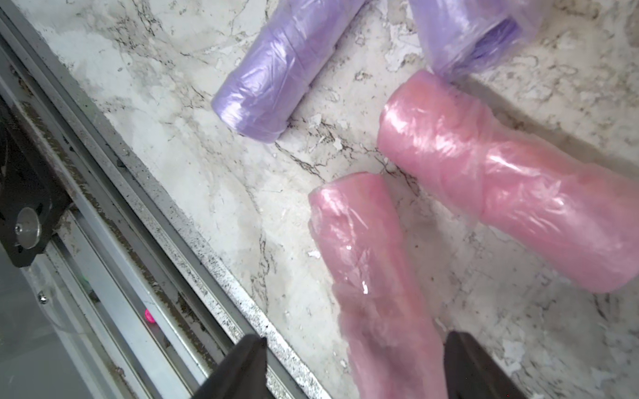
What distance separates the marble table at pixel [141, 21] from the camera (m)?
0.223 m.
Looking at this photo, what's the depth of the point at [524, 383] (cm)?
Estimated at 13.0 cm.
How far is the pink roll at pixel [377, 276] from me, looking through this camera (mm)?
Roughly 122 mm from the viewpoint.
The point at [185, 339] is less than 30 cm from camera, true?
Yes
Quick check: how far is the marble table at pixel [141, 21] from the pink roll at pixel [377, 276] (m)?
Just about 0.230 m.
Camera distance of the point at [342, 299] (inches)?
5.1 in from the camera.
